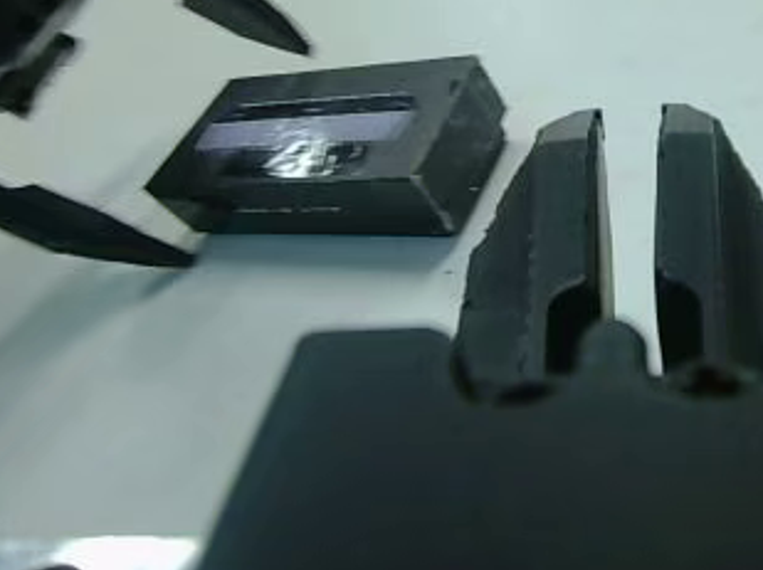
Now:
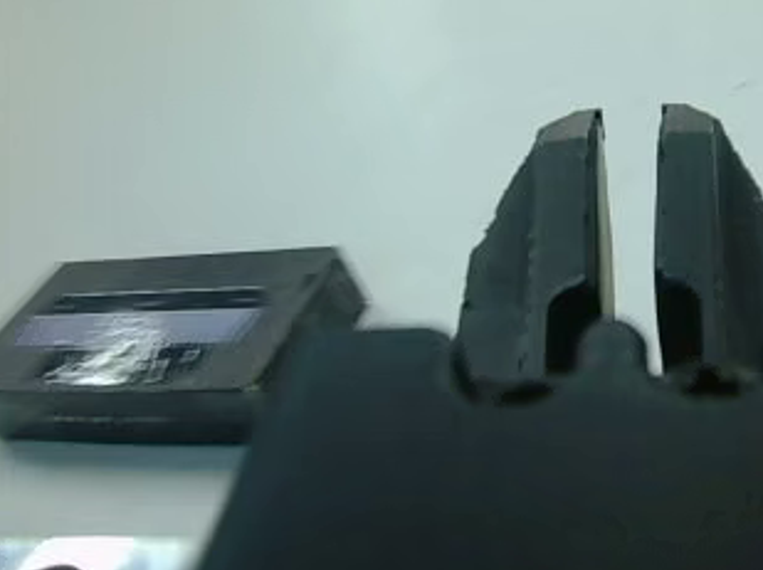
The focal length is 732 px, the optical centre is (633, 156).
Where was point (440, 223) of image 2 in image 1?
[571, 60]
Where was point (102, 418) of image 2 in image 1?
[285, 208]
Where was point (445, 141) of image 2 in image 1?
out of view
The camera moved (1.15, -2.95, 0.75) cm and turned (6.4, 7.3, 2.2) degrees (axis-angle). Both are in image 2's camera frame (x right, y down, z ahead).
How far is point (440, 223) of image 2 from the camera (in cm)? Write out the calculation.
Match in image 1: (571, 60)
Lens distortion: small
Without the rotation = (571, 60) rotated by (-6.4, -7.3, -2.2) degrees = (474, 146)
Shift in y = 146 - 223 = -77 px
Pixels from centre = 146 - 156 = -10 px
Depth = (focal length * move down - pixels from centre * move ahead) / shift = (732 * (-2.95) - (-10) * 0.75) / (-77) = (-2159.4 - (-7.5)) / (-77) = -2151.9 / (-77) = 27.9 cm
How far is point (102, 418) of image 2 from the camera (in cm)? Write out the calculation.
Match in image 1: (285, 208)
Lens distortion: small
Without the rotation = (285, 208) rotated by (-6.4, -7.3, -2.2) degrees = (160, 315)
Shift in y = 315 - 418 = -103 px
Pixels from centre = 315 - 156 = 159 px
Depth = (focal length * move down - pixels from centre * move ahead) / shift = (732 * (-2.95) - 159 * 0.75) / (-103) = (-2159.4 - 119.25) / (-103) = -2278.65 / (-103) = 22.1 cm
